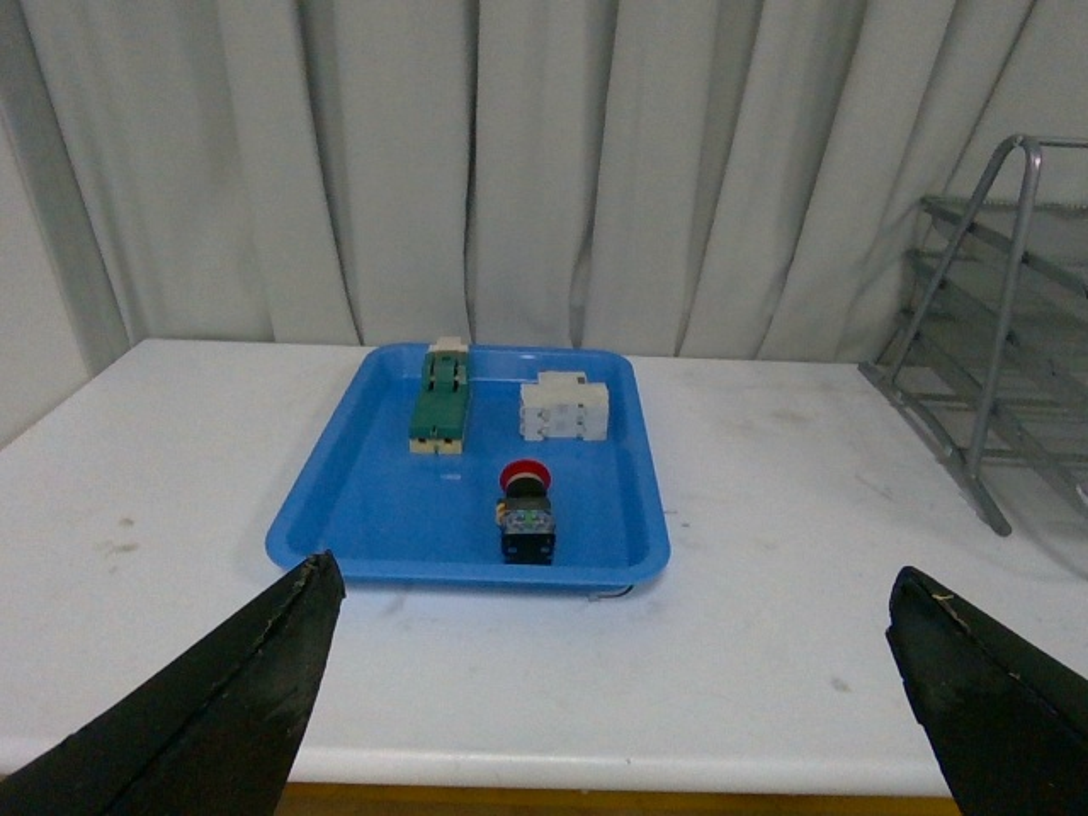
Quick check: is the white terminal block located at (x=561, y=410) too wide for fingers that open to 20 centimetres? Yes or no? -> No
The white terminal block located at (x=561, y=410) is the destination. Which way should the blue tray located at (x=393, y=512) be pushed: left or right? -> Right
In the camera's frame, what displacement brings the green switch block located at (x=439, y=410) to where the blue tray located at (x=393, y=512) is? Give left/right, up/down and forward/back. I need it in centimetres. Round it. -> 2 centimetres left, 8 centimetres down, 7 centimetres back
